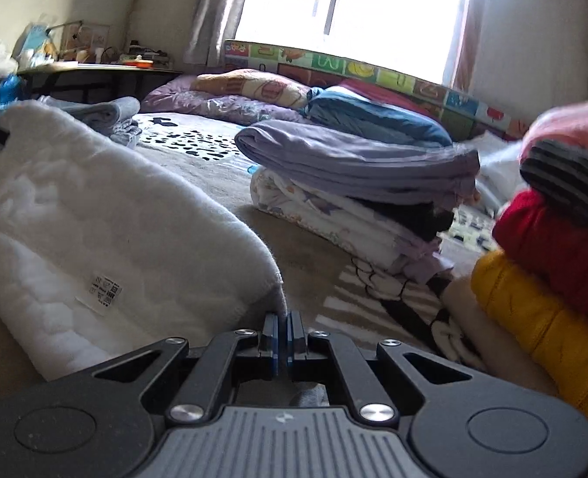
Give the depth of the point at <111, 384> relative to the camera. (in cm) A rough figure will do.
6 centimetres.

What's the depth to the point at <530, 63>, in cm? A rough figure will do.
110 centimetres.

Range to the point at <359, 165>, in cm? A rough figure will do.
32 centimetres.

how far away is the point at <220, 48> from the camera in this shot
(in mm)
1522 millimetres.

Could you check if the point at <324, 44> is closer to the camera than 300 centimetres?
Yes.

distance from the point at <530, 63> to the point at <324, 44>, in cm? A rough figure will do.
109 centimetres.

